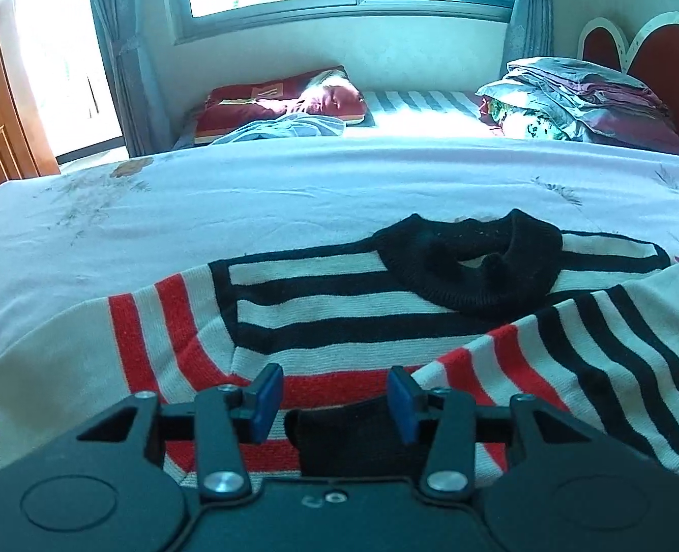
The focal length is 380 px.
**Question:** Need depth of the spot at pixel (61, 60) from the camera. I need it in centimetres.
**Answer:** About 251 cm.

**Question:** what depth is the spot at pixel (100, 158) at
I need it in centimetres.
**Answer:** About 245 cm.

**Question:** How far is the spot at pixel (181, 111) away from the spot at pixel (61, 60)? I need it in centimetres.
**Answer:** About 252 cm.

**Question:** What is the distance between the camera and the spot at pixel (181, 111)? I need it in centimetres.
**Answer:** About 163 cm.

